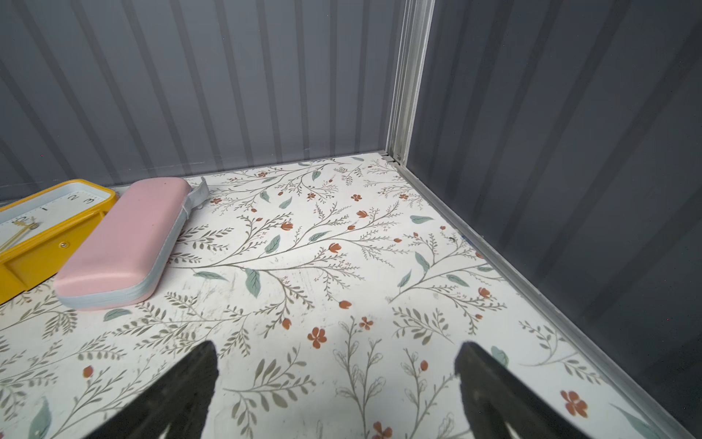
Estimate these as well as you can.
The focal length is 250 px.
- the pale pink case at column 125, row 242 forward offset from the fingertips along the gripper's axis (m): 0.140
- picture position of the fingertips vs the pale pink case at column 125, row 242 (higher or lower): lower
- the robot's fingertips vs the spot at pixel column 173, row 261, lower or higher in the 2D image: lower
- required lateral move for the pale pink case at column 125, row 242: left
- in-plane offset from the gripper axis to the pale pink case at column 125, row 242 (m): left: 0.211, down: 0.042
